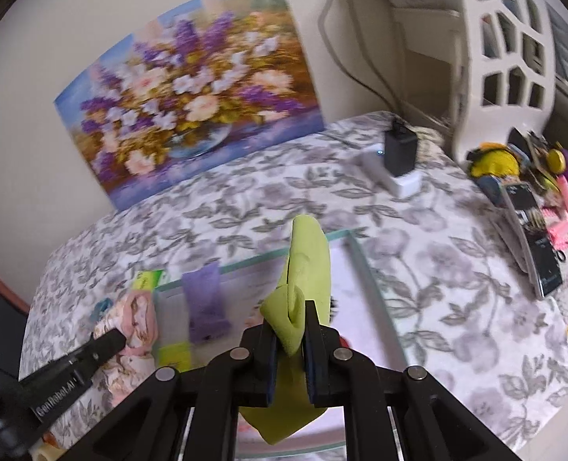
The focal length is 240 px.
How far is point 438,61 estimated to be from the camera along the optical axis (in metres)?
0.46

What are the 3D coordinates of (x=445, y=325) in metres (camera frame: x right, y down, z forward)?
(0.179, 0.103, 0.209)

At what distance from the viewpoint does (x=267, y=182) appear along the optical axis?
446 mm

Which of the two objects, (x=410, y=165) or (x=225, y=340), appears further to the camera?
(x=410, y=165)

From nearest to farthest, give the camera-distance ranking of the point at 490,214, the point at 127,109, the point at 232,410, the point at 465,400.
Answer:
the point at 232,410, the point at 465,400, the point at 490,214, the point at 127,109

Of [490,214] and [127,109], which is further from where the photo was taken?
[127,109]

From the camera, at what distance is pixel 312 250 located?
154 mm

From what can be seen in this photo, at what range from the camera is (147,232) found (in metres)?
0.47

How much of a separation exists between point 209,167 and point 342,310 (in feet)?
1.47

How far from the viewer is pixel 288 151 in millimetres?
500

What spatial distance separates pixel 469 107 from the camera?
279 mm

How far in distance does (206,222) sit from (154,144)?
0.26m

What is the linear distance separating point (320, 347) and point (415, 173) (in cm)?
34.2

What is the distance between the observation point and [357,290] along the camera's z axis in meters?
0.27

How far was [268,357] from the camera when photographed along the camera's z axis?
75 millimetres

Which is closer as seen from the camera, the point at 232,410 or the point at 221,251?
the point at 232,410

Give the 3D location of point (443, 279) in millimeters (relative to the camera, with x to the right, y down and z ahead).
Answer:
(193, 57, 245)

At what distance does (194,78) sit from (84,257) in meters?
0.55

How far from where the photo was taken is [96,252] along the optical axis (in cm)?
49.6

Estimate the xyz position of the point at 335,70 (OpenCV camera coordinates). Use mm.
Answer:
(120, -385, 481)

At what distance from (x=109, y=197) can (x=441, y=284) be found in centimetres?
75.4

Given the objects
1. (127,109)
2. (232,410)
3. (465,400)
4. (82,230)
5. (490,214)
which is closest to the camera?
(232,410)

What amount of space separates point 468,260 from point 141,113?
26.11 inches
